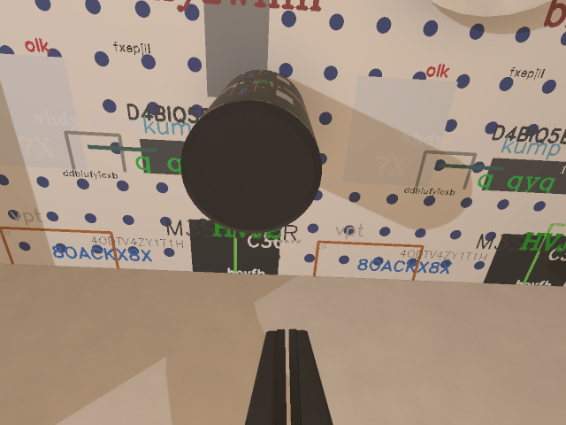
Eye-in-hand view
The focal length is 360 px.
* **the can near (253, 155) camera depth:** 158 millimeters
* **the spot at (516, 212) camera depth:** 313 millimeters
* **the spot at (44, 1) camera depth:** 235 millimeters
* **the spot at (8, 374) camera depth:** 451 millimeters
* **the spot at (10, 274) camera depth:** 617 millimeters
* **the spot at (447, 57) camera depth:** 253 millimeters
